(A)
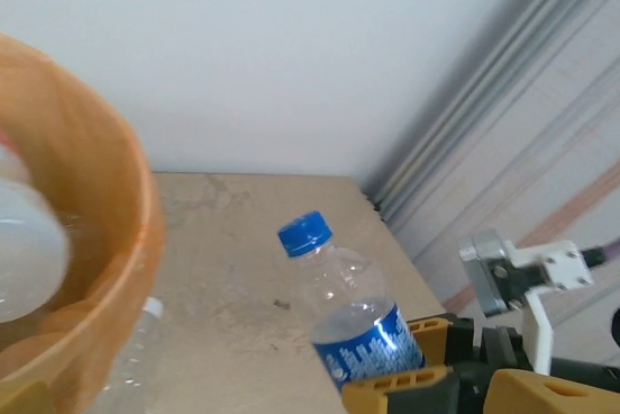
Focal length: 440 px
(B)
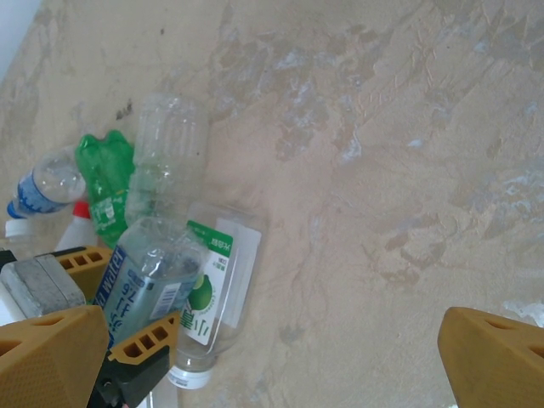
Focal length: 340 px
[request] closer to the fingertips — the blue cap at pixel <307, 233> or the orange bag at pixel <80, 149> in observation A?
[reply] The blue cap.
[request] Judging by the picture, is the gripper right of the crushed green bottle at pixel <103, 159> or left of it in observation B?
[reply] Right.
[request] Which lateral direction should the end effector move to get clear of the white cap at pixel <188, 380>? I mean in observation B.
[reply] Right.
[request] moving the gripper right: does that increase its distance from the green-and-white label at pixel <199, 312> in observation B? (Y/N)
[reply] Y.
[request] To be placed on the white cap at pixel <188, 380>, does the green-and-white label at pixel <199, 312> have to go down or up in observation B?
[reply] Down.
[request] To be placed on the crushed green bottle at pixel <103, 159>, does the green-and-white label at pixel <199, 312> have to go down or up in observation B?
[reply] Up.
